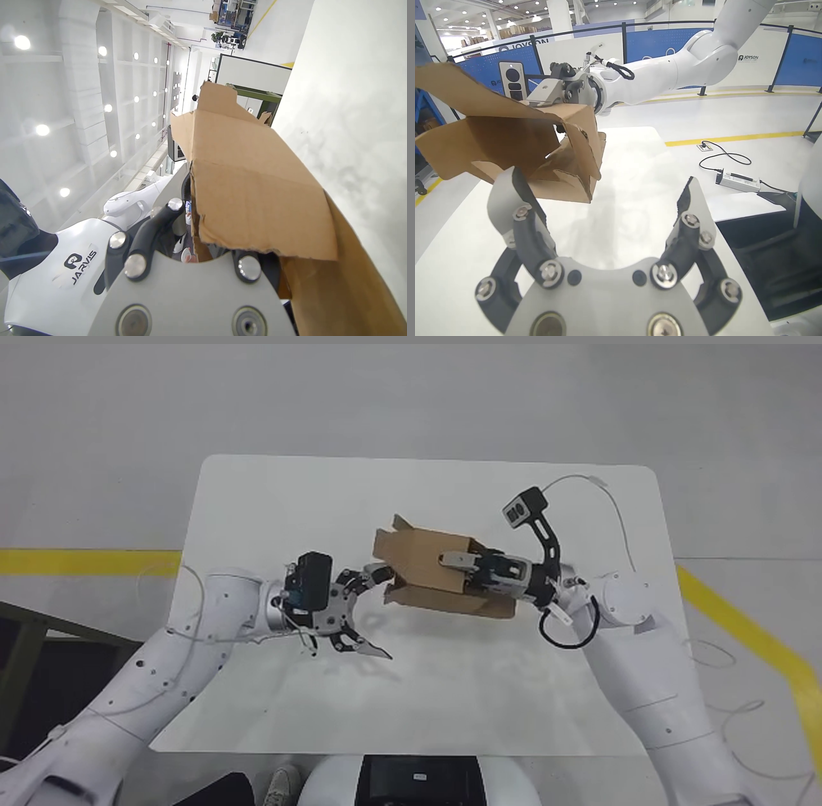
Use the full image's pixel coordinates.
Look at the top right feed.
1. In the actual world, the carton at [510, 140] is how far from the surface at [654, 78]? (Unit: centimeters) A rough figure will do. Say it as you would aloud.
Thirty-one centimetres.
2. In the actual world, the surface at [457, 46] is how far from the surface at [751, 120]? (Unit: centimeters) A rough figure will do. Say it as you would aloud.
Five hundred eighty-two centimetres.
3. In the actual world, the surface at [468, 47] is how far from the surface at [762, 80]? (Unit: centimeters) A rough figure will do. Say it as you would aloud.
Six hundred seven centimetres.
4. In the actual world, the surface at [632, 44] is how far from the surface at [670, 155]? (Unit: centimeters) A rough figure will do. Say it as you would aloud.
Two hundred seventy-five centimetres.
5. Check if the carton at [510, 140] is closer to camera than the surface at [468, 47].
Yes.
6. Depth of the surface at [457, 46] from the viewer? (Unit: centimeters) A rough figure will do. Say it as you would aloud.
Two hundred ninety-eight centimetres.
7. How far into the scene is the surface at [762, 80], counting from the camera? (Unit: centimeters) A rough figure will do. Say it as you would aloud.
Two hundred seventy centimetres.
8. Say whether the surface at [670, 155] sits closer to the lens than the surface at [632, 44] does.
Yes.
